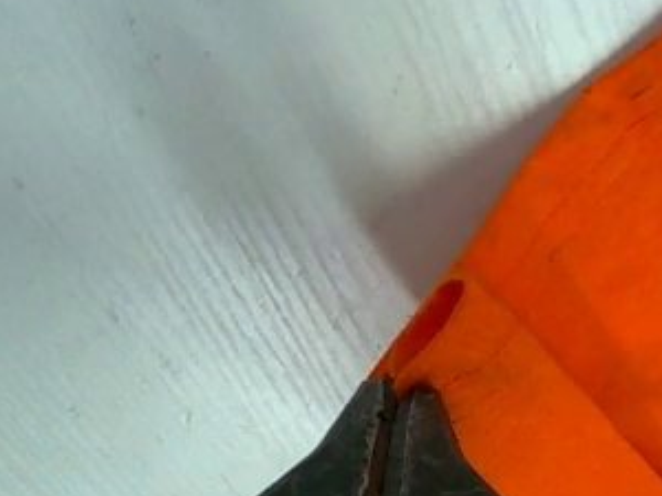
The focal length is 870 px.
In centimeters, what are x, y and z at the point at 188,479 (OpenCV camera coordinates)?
(-3.5, 5.9, 22.1)

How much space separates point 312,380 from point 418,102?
2.83 inches

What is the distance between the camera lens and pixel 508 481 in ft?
0.64

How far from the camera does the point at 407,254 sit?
0.20 m

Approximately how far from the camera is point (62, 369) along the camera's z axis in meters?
0.21

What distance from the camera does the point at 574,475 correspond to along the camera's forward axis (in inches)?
8.05

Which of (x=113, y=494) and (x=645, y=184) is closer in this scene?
(x=645, y=184)

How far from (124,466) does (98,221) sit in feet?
0.21

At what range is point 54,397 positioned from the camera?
8.28 inches

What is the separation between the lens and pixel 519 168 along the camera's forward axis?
194mm

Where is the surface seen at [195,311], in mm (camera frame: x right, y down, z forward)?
(-31, 15, 204)

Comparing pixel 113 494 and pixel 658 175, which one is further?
pixel 113 494

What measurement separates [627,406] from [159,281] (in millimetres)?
121

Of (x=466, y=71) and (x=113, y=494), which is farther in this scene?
(x=113, y=494)

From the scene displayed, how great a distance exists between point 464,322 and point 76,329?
0.09m

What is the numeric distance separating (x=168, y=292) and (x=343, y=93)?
0.06 meters

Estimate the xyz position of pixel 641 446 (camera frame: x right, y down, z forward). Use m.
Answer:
(0.083, 0.053, 0.220)

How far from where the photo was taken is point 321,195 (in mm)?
194

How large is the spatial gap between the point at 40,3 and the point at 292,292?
78 mm

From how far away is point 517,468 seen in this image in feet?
0.64

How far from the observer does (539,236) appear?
0.20 metres
